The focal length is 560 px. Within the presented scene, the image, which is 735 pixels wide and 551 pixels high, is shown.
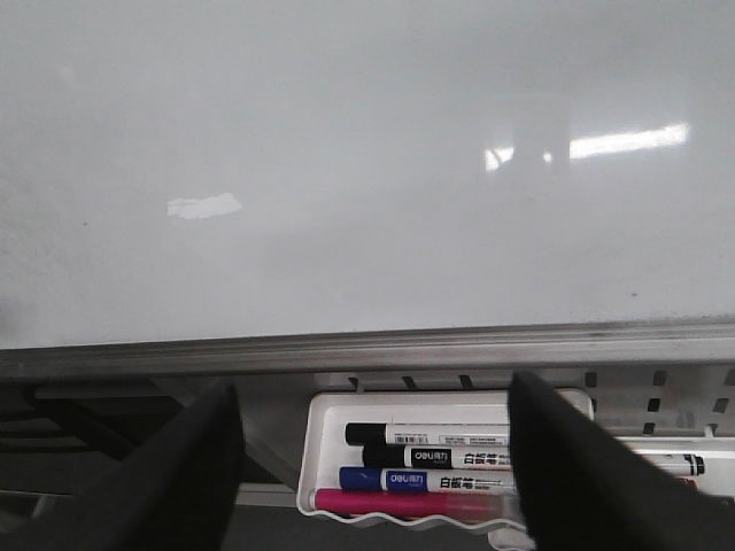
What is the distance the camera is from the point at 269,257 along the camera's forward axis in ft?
0.923

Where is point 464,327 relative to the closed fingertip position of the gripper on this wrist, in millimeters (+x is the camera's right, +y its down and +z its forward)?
(42, -2, 145)

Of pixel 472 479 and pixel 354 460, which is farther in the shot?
pixel 354 460

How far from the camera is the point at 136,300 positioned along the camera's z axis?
31.0cm

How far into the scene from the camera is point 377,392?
0.425m

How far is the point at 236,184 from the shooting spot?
0.906ft

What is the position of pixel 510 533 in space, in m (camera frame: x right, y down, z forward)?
(0.098, 0.191, 0.402)

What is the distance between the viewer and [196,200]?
0.284 meters

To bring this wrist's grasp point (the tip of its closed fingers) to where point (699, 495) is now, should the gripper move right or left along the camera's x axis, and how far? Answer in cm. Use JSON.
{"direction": "right", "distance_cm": 4.0}

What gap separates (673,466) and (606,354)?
232mm

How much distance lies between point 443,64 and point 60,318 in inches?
10.11

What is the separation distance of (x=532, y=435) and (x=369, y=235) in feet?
0.567

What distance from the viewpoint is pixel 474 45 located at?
0.231 m

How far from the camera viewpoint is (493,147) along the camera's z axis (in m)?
0.239

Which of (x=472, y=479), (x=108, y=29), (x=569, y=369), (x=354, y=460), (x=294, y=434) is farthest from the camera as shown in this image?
(x=294, y=434)

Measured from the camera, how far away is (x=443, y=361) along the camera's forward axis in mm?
266

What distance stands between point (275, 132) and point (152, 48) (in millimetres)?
72

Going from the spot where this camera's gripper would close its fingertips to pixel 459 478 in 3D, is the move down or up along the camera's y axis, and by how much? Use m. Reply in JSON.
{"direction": "down", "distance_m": 0.113}

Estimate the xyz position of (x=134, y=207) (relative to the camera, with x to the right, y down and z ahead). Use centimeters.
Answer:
(-12.4, -2.9, 29.5)

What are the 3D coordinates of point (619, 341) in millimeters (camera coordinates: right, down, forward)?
(107, 34, 244)

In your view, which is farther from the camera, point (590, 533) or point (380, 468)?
point (380, 468)

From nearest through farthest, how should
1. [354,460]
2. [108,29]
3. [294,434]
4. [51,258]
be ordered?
[108,29]
[51,258]
[354,460]
[294,434]

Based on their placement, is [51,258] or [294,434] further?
[294,434]

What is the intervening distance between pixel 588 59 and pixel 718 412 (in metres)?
0.288

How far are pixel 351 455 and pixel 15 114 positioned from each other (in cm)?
30.7

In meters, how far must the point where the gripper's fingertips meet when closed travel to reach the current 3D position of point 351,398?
0.320

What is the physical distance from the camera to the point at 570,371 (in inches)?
10.21
